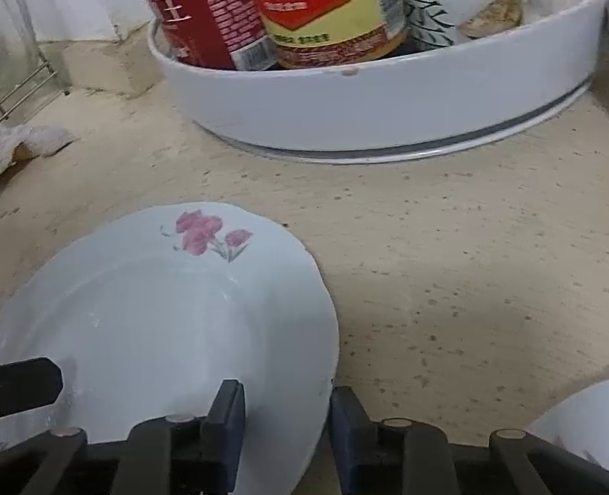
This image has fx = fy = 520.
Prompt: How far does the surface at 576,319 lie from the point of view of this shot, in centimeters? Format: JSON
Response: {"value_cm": 17.0}

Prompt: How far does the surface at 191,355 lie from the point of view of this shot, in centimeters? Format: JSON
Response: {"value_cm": 17.7}

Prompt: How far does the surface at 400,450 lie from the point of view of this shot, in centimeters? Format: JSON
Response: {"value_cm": 9.5}

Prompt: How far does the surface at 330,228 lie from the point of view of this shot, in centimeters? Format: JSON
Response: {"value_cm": 23.1}

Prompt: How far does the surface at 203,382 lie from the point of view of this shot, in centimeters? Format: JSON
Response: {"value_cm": 16.7}

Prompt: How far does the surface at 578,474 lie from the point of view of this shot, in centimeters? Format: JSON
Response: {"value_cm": 7.1}

